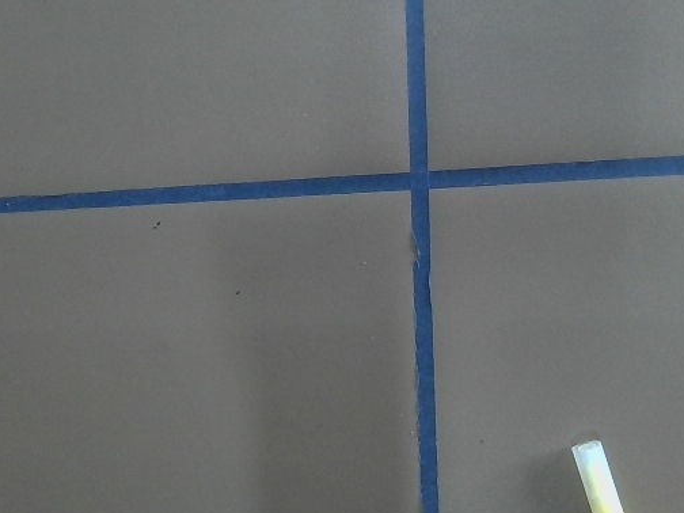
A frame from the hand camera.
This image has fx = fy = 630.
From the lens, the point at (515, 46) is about 34.2 centimetres away.
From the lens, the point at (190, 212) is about 37.9 centimetres away.
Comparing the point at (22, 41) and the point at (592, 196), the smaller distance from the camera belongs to the point at (592, 196).
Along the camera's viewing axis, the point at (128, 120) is 38.7 centimetres out.
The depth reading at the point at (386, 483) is 35.6 centimetres.
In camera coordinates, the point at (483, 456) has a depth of 34.6 centimetres.
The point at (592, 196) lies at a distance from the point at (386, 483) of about 19.8 centimetres.
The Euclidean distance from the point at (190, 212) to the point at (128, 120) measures 6.9 centimetres.
